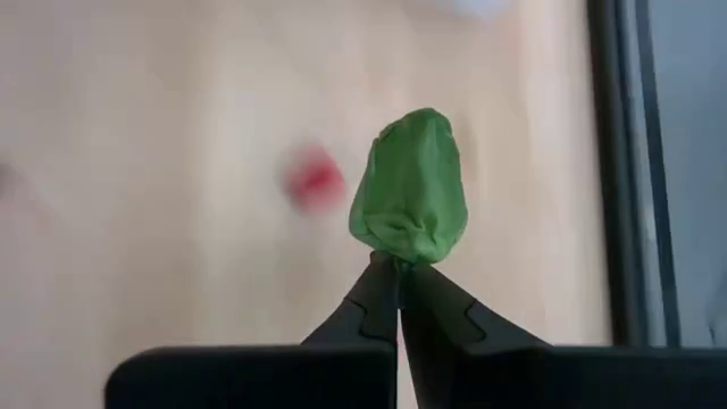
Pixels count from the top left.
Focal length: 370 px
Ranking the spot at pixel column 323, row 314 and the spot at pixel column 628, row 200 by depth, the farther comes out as the spot at pixel column 628, row 200.
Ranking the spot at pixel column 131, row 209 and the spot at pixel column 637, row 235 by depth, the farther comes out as the spot at pixel column 637, row 235.
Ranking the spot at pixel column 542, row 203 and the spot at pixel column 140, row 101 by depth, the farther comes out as the spot at pixel column 542, row 203.
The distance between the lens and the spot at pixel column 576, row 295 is 27.7 cm.
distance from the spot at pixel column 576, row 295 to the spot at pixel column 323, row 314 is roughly 19.1 cm
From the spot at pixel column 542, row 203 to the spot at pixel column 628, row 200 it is 6.6 cm.
